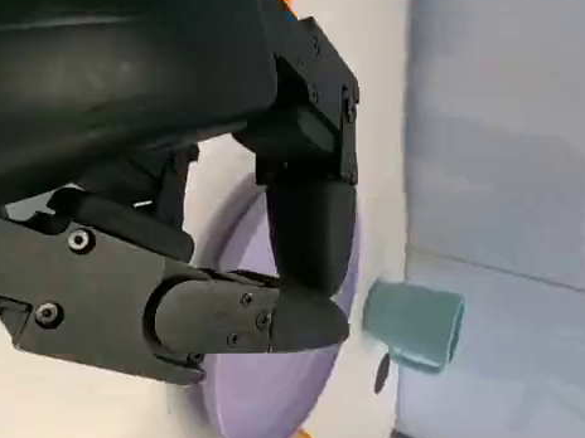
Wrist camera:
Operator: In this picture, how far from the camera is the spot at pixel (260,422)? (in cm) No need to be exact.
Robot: 34
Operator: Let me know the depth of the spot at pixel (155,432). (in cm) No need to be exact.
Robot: 27
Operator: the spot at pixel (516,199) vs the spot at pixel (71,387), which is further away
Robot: spot at pixel (516,199)
